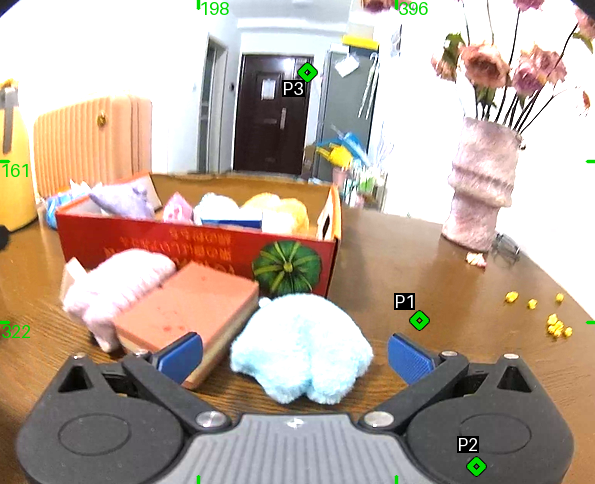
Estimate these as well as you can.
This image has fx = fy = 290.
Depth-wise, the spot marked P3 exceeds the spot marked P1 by 3.680 meters.
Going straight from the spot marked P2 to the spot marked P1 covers 0.236 meters.
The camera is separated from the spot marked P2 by 0.032 meters.
